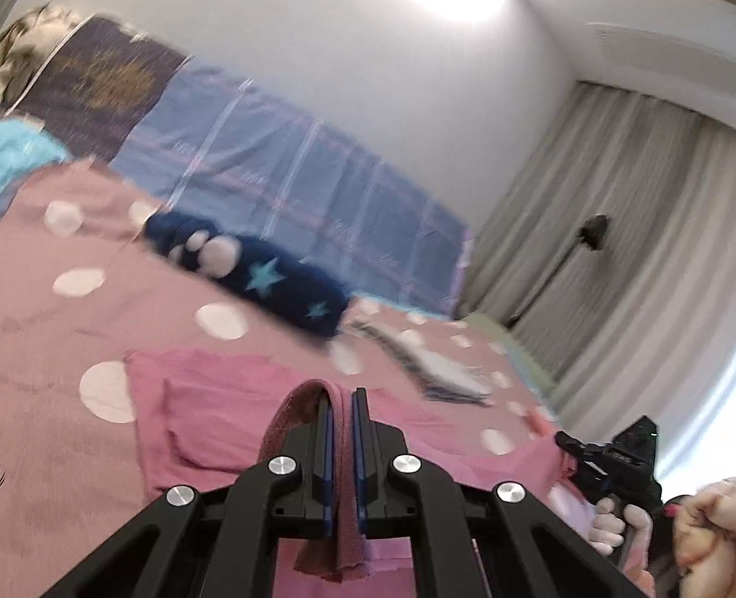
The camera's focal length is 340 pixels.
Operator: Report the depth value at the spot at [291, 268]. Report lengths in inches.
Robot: 19.2 in from the camera.
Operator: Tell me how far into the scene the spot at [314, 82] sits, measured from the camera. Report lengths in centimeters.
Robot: The camera is 109.9 cm from the spot at [314, 82].
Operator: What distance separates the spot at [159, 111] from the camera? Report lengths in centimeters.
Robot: Roughly 77.9 cm.
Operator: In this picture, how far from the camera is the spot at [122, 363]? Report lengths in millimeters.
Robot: I'd say 240 mm.
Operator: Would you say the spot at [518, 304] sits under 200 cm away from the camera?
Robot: Yes.
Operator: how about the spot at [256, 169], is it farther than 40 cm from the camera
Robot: Yes.
